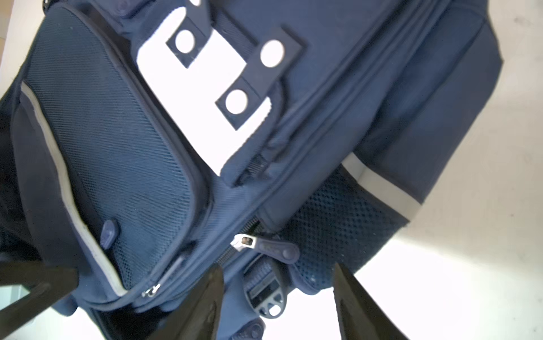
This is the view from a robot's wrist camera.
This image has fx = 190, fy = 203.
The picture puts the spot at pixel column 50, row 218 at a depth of 16 centimeters.
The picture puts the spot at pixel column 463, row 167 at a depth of 13 centimeters.
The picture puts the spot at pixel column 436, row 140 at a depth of 11 centimeters.
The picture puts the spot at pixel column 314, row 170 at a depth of 11 centimeters.
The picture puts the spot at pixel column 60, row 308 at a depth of 17 centimeters.
